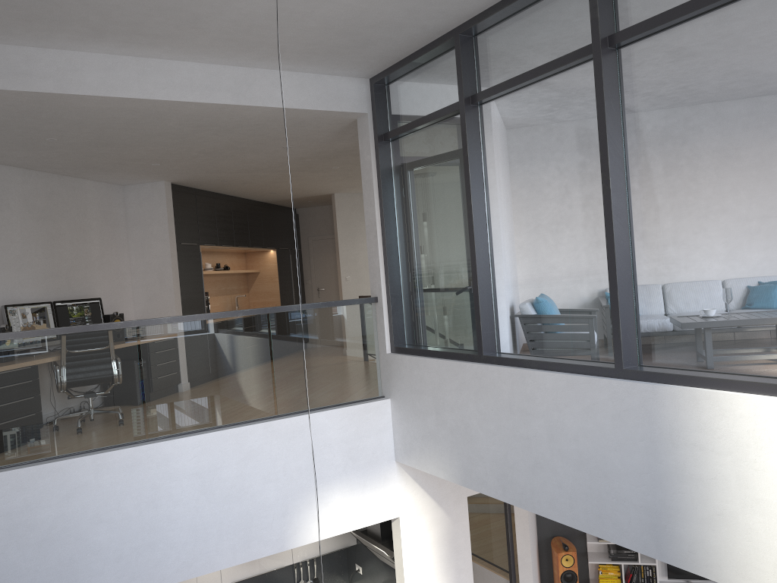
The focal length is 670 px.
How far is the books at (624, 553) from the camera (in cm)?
850.8
